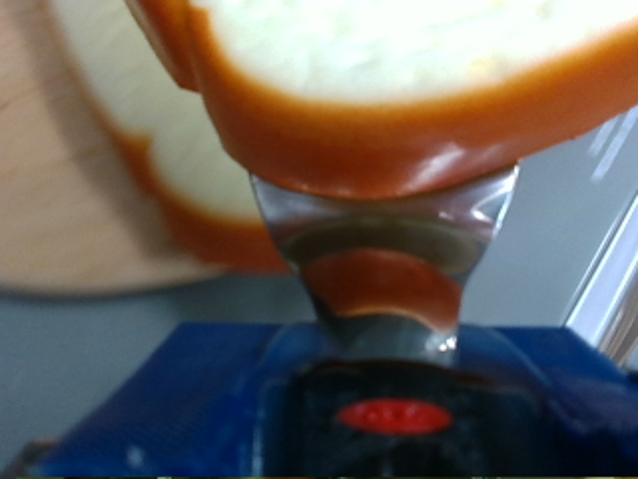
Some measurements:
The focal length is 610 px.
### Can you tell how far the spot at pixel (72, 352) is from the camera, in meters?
Approximately 0.135 meters

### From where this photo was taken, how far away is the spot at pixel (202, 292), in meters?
Approximately 0.140 meters

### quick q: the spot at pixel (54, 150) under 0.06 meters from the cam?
No

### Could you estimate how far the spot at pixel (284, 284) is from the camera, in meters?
Approximately 0.142 meters

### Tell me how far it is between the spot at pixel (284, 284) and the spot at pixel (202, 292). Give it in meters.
Approximately 0.019 meters

